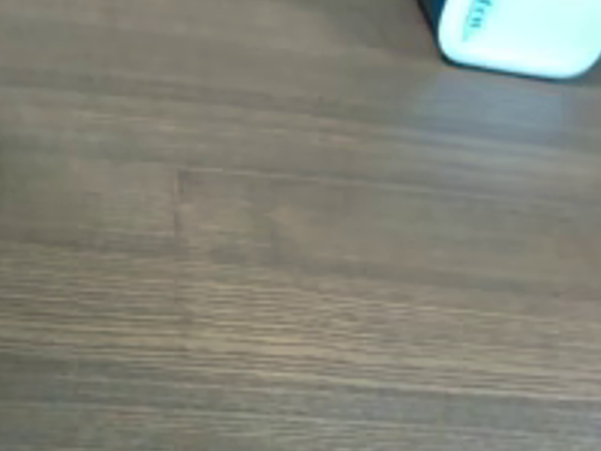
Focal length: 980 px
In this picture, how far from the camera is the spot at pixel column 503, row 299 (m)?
0.374
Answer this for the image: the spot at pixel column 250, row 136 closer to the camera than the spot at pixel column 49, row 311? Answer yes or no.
no
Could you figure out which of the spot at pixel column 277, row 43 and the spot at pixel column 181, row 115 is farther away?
spot at pixel column 277, row 43
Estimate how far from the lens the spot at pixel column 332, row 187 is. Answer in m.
0.395
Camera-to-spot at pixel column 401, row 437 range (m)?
0.305
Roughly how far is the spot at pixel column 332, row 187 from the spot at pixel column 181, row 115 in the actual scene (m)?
0.068
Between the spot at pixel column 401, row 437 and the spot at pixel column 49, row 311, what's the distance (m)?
0.117
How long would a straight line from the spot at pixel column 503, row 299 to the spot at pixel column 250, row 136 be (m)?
0.119
